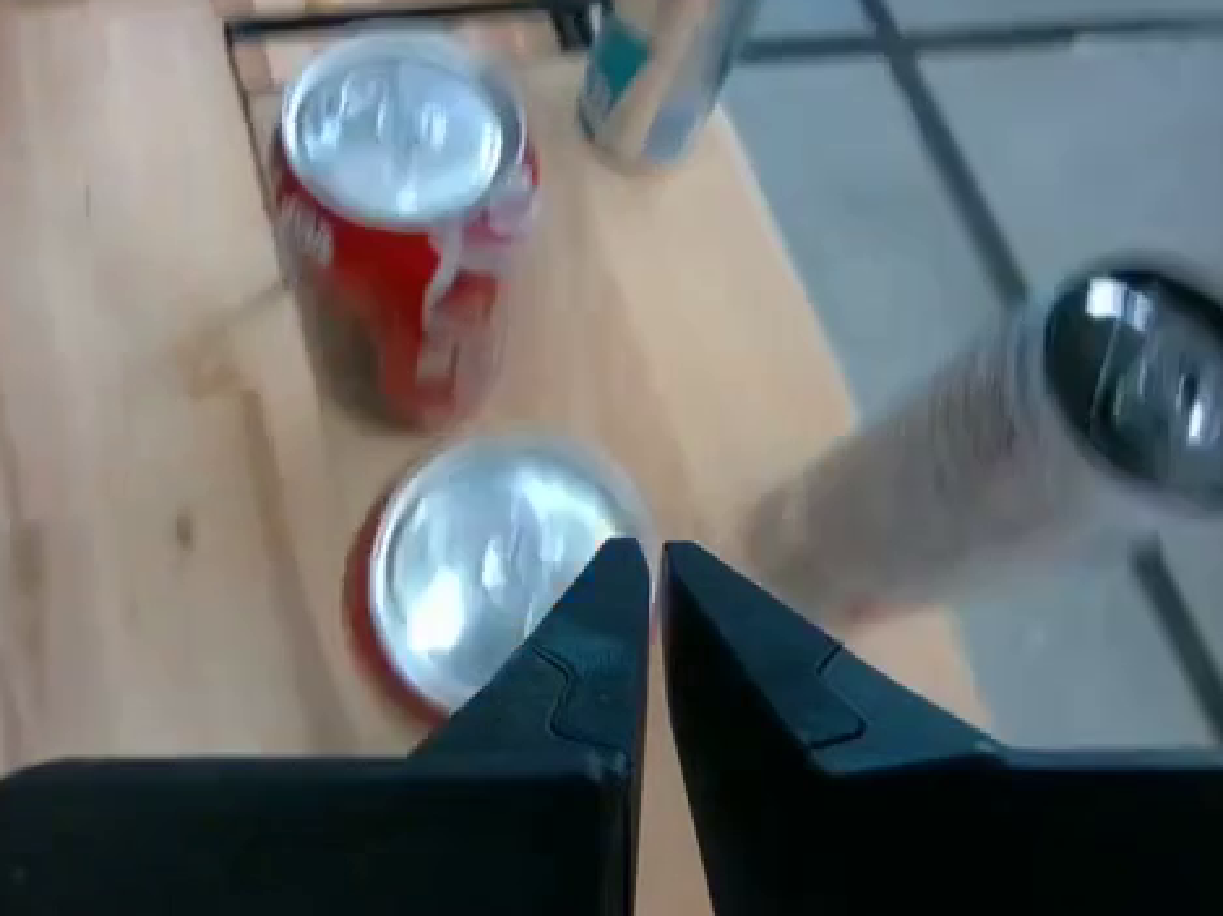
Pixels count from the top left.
**Question:** From the camera, how far is the red Coca-Cola can at <405, 181>?
**Answer:** 7.4 inches

**Question:** What's the grasp width for the red Coca-Cola can at <405, 181>?
**Answer:** 2.2 inches

**Question:** How far does the camera sit from the silver can at <1101, 424>?
**Answer:** 6.2 inches

